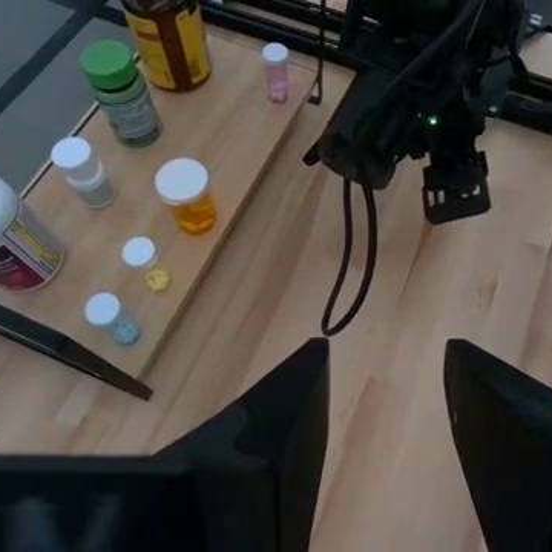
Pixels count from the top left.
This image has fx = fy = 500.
In a copy of this image mirrored left-to-right, is the white cap at column 181, row 177 to the left or right of the pink vial? Answer: right
With a horizontal ruler's zero at the left edge of the photo, which has the larger reading, the white cap at column 181, row 177 or the pink vial? Answer: the pink vial
Which way should the white-capped bottle at column 72, row 154 slide to reach the farther side edge of the photo, right or left? Answer: right
